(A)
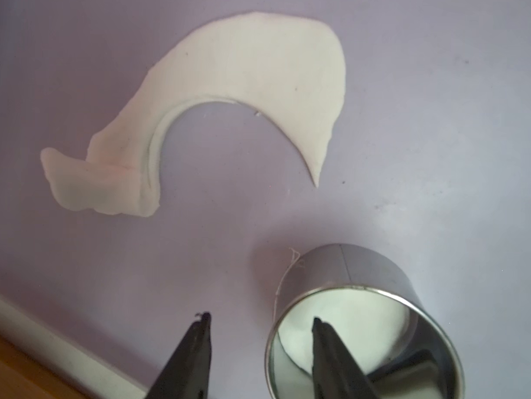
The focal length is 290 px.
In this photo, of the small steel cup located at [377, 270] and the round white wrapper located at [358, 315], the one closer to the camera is the small steel cup.
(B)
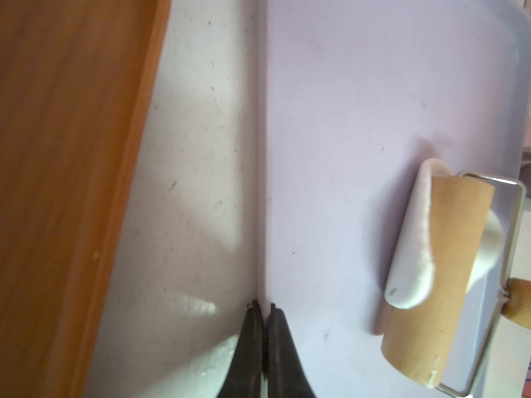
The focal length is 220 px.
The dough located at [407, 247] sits 12.6 centimetres from the camera.
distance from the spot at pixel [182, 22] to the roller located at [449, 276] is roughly 16.1 centimetres
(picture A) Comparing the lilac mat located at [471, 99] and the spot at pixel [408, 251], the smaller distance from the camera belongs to the lilac mat located at [471, 99].
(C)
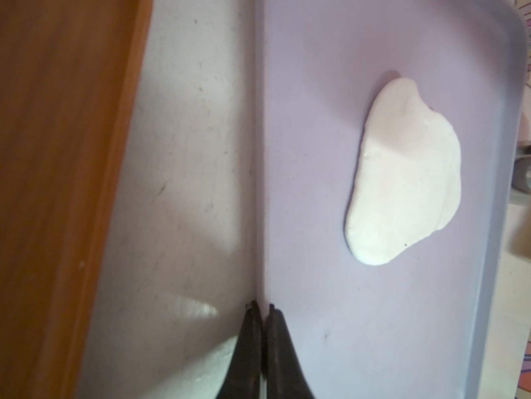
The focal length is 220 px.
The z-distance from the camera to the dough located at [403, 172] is 12.9 centimetres.
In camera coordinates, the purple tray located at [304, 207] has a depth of 10.1 centimetres.
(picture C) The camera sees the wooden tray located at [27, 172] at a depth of 5.5 centimetres.
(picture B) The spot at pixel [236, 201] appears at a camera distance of 8.7 centimetres.
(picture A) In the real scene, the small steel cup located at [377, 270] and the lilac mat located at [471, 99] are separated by 7.2 centimetres, point to point.
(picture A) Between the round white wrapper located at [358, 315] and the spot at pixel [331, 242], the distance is 3.7 centimetres.
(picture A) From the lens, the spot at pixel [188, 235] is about 14.3 centimetres away.
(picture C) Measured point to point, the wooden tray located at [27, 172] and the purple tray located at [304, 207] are 9.1 centimetres apart.
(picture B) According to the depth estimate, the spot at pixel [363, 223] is 11.9 centimetres from the camera.
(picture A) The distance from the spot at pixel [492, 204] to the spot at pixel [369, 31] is 8.3 centimetres.
